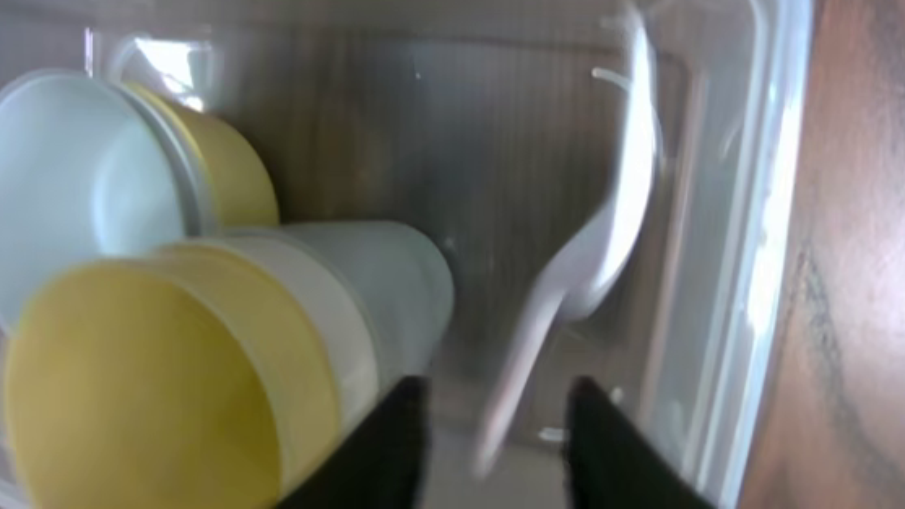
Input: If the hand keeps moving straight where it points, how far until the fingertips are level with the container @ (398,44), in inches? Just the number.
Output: 6.1
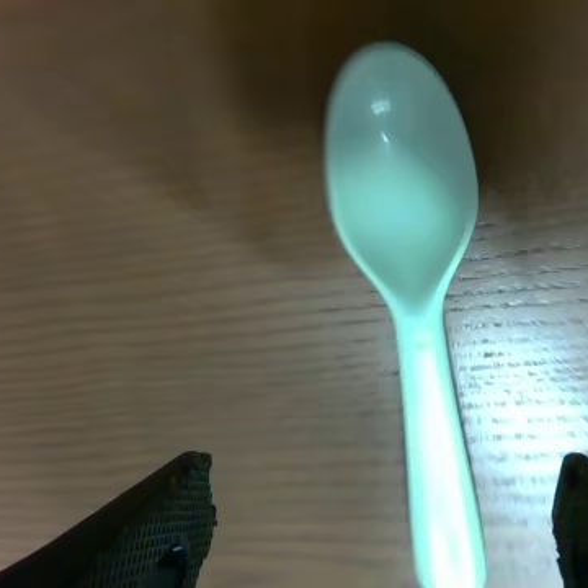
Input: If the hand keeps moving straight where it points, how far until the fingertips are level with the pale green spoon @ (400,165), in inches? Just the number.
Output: 1.5
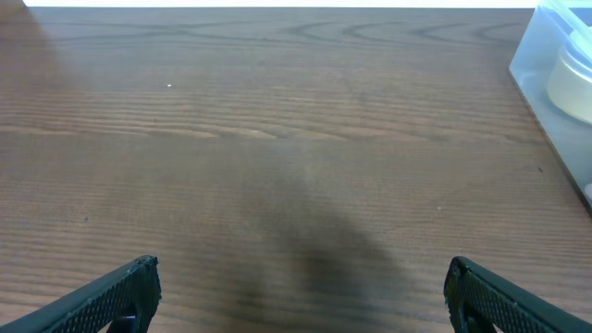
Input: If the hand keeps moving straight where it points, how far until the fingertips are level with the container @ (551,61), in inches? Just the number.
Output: 10.8
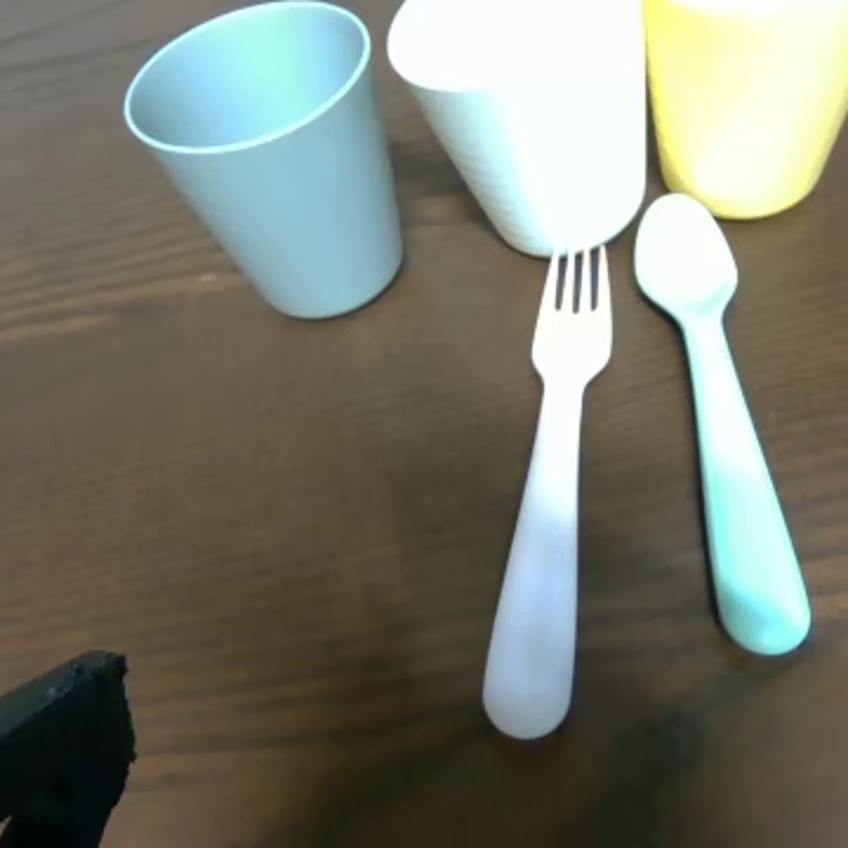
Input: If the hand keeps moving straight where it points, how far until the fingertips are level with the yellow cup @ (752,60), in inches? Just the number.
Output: 6.7
